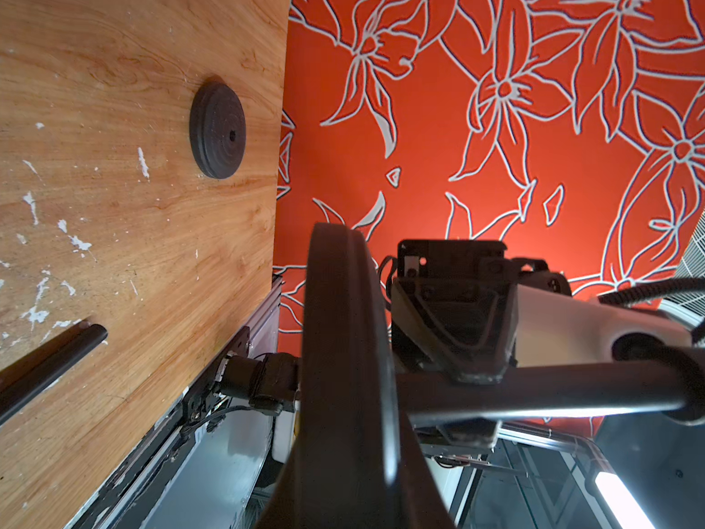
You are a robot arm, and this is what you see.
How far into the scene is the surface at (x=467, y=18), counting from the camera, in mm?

602 millimetres

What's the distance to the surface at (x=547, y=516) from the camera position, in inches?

2.7 inches

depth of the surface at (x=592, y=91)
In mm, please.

614 millimetres

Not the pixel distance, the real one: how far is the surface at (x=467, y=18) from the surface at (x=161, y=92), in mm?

607 millimetres

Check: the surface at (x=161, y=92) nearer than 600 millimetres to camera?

yes

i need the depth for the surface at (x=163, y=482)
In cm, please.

6.9 centimetres

